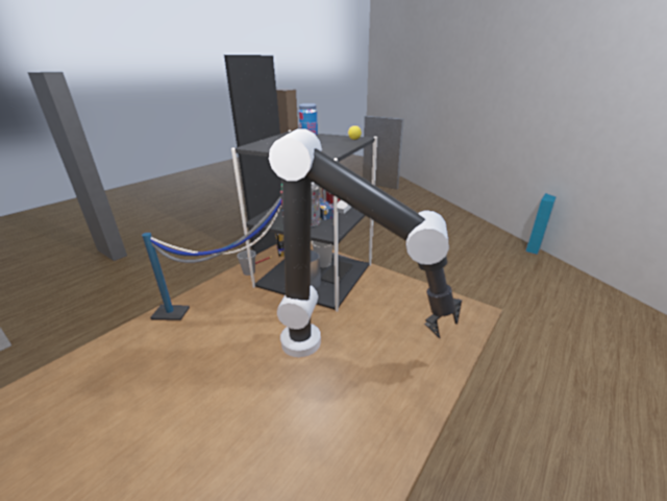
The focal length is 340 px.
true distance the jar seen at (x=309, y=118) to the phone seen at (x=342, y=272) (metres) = 0.56
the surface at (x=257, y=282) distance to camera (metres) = 1.26
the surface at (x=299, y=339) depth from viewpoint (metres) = 0.95
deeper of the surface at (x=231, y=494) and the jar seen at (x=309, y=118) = jar seen at (x=309, y=118)
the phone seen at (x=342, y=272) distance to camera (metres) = 1.29
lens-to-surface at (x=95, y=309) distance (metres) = 2.40
